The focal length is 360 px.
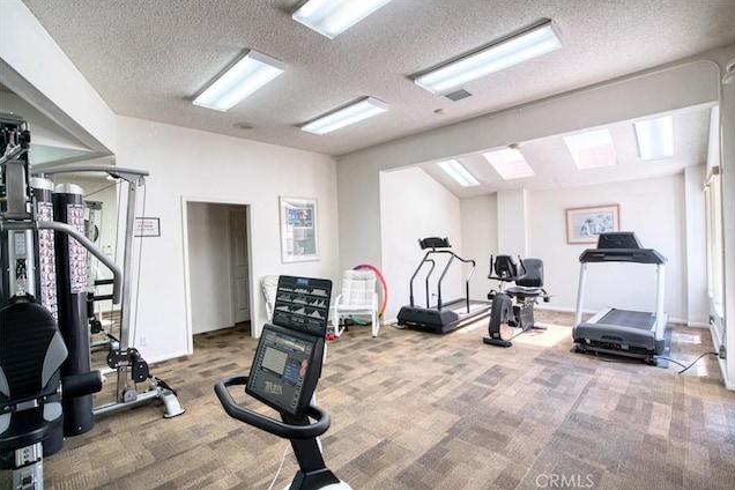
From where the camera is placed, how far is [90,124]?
338 centimetres

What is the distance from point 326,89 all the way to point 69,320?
303cm

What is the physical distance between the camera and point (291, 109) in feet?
13.7

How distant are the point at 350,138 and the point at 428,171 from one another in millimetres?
2301

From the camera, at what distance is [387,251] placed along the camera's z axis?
606cm

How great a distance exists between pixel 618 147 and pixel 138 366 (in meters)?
6.50

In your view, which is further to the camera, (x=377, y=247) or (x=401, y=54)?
(x=377, y=247)

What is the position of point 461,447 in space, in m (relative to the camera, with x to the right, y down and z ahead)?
(0.65, 1.39, 2.47)

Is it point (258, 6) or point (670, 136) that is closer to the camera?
point (258, 6)

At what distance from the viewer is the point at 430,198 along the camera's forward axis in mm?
7209

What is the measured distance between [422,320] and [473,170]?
122 inches

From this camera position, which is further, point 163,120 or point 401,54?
point 163,120

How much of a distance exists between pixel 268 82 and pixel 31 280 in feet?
8.08

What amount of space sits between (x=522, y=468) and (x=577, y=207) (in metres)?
5.53

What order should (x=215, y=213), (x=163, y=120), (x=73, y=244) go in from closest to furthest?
(x=73, y=244)
(x=163, y=120)
(x=215, y=213)

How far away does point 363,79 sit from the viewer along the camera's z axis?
3.48 metres

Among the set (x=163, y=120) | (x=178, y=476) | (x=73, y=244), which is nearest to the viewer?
(x=178, y=476)

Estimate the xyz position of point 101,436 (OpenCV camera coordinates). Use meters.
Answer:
(-2.05, 1.47, 2.77)

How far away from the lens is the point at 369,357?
4397 mm

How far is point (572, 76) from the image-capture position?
3537 mm

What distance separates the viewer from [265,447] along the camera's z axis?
253 centimetres

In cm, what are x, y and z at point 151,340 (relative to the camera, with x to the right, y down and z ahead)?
(-265, 117, 442)

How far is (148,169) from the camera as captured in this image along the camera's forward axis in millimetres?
4433
